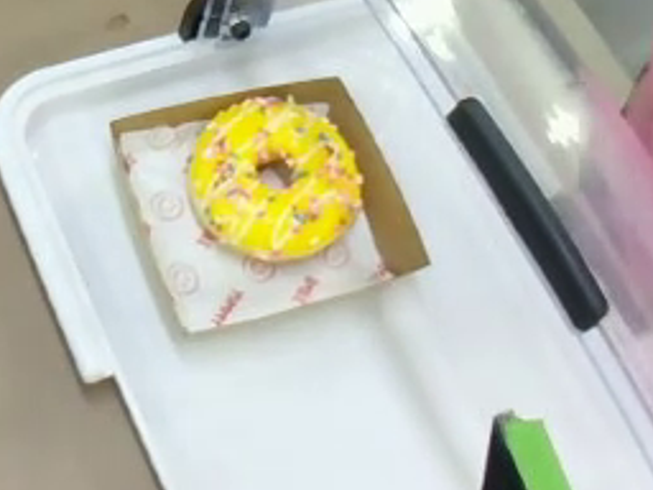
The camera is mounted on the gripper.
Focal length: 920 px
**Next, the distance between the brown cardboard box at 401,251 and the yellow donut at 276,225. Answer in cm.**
7.1 cm

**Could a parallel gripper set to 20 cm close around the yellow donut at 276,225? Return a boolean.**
true

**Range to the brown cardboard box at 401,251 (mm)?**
492 mm

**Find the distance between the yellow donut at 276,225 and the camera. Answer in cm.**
48.1 cm

